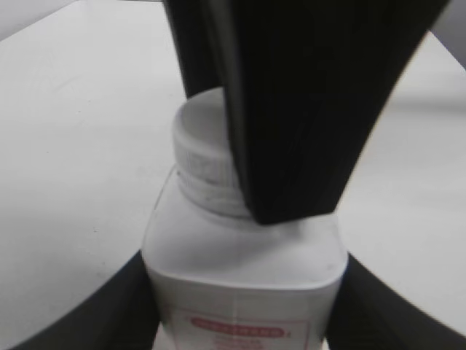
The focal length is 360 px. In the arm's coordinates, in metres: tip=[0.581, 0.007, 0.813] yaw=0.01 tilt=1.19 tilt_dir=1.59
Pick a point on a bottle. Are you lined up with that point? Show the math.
Bottle: at (245, 276)
Where the gripper would land, going straight down: (241, 269)
Offset right in the image ≈ 0.001 m
Offset up in the image ≈ -0.018 m
Image right, in the arm's axes = (cos(yaw), sin(yaw)) = (cos(0.01), sin(0.01)) = (1.000, 0.010)
Image up, in the arm's axes = (-sin(yaw), cos(yaw)) = (-0.010, 1.000)
Move = offset right × image right + offset up × image up = 0.001 × (1.000, 0.010) + (-0.018) × (-0.010, 1.000) = (0.001, -0.018) m
New position = tip + move = (0.581, 0.007) + (0.001, -0.018) = (0.582, -0.011) m
Length of the move = √(0.001² + (-0.018)²) = 0.018 m
Lined up (within 0.02 m)? 0.018 < 0.02, so yes
